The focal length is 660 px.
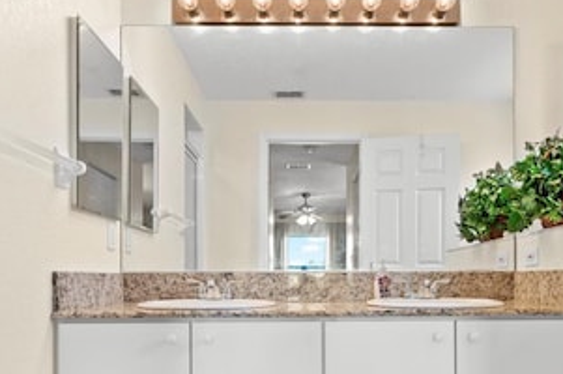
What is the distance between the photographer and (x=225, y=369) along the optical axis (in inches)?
80.3

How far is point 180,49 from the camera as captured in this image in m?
2.83

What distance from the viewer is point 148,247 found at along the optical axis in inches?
105

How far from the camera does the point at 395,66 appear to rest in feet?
9.05

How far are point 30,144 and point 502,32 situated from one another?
1974 millimetres

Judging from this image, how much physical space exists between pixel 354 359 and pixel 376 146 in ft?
3.13

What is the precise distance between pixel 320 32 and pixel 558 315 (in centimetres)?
149

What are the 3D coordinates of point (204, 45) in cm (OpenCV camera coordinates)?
(-31, -57, 282)

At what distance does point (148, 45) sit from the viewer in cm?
286

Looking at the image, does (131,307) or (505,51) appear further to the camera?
(505,51)

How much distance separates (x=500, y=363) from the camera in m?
2.00

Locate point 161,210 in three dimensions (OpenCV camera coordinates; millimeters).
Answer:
(-475, 100, 2670)

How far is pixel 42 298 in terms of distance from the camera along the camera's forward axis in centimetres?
197

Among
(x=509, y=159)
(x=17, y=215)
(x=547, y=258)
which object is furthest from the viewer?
(x=509, y=159)

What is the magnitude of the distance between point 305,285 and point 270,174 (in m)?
0.46

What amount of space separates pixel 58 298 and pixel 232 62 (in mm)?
1222

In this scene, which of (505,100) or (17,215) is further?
(505,100)

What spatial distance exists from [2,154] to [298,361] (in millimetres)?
1032

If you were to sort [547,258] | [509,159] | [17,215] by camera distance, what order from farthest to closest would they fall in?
[509,159], [547,258], [17,215]

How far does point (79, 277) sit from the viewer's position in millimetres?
2199

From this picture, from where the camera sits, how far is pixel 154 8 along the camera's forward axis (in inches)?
115

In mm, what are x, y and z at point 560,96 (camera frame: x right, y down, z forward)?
(1198, -383, 2849)
